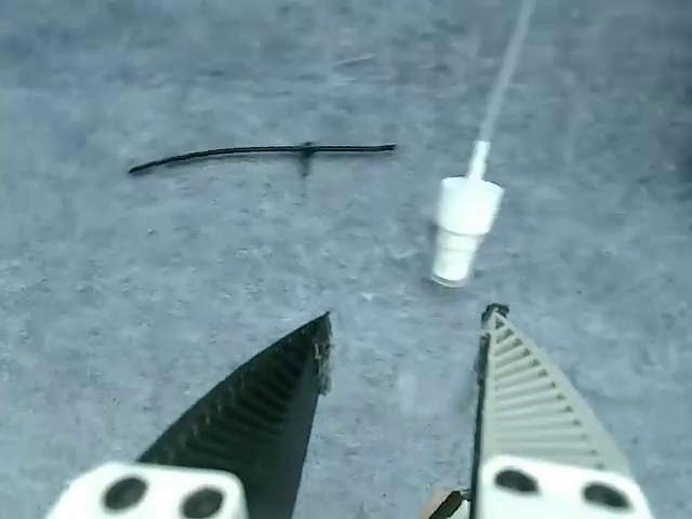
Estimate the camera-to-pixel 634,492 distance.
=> 72 mm
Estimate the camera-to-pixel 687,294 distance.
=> 208 mm
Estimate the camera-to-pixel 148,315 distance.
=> 230 mm
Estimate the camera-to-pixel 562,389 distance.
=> 98 mm
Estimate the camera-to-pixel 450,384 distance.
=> 236 mm
